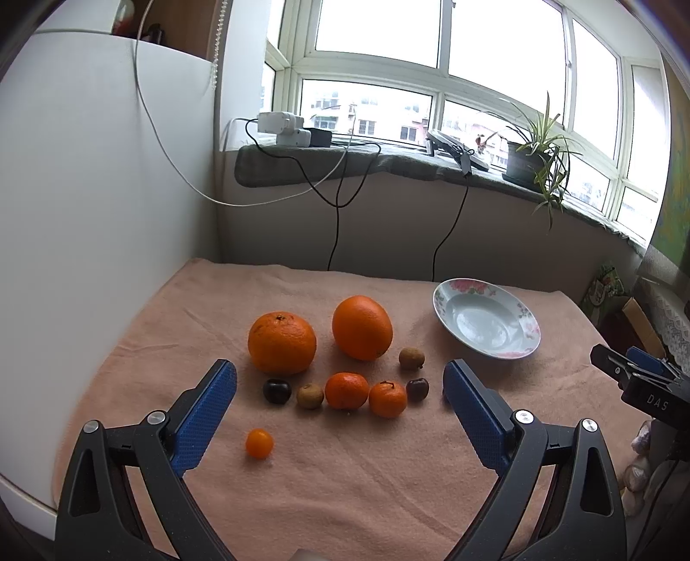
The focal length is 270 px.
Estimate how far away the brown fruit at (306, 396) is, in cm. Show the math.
Physical span ≈ 2.6 cm
Endpoints: (296, 396), (324, 396)
Apparent span = 324 − 296 = 28 px
Distance = focal length × physical span ÷ apparent span = 270 × 2.6 ÷ 28 = 25.1 cm
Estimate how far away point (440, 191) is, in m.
0.505
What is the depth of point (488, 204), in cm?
51.6
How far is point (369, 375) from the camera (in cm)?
27.9
